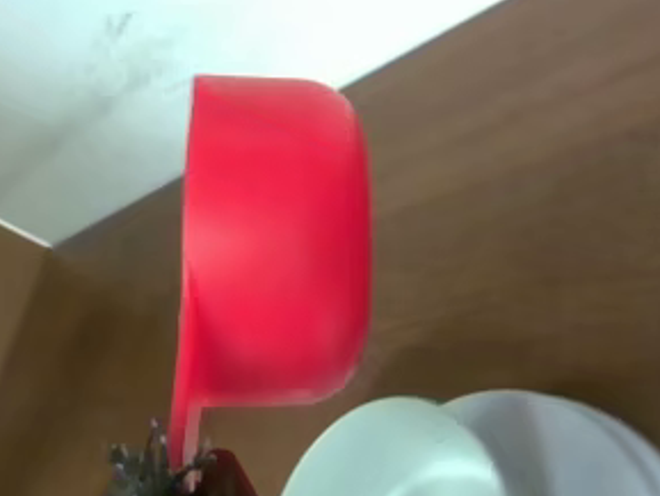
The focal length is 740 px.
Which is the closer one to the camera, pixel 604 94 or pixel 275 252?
pixel 275 252

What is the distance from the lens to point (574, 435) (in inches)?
12.02

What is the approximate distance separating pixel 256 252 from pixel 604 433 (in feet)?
0.784

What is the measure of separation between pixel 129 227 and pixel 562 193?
1.833 feet

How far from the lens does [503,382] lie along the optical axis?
390 millimetres

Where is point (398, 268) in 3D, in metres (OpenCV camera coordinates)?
(0.040, 0.012, 0.484)

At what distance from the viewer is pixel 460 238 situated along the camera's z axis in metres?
0.456

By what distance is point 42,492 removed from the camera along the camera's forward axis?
0.701m

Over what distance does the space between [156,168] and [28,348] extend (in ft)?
1.046

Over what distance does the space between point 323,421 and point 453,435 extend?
17.6 cm

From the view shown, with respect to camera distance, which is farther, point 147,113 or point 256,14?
point 147,113

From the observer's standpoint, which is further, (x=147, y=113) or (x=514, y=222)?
(x=147, y=113)

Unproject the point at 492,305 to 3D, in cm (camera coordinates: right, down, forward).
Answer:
(8.3, 3.0, 41.7)

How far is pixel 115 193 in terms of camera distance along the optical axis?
0.868 meters

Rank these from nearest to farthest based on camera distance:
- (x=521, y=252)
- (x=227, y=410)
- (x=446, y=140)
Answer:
(x=521, y=252) < (x=446, y=140) < (x=227, y=410)

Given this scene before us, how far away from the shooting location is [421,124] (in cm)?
53.4

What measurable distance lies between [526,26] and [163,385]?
39.4 cm

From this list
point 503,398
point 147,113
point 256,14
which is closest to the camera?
point 503,398

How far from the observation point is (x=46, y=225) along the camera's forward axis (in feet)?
3.205

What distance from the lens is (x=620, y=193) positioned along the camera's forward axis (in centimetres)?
39.3

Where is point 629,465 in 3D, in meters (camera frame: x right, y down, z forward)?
(0.103, 0.076, 0.289)

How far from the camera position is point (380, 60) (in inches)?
23.84

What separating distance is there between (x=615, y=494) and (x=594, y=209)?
0.158 metres
